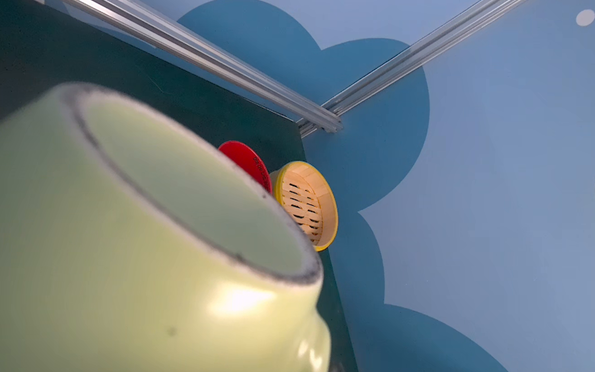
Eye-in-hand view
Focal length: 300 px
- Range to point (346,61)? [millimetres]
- 644 millimetres or so.
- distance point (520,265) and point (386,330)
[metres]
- Around 0.292 metres.
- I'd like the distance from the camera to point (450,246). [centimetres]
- 59.4 centimetres from the camera.
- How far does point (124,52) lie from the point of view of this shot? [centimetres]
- Somewhere near 46.1 centimetres.
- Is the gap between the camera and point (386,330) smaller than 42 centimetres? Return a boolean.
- False
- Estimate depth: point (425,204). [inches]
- The depth is 24.6 inches.
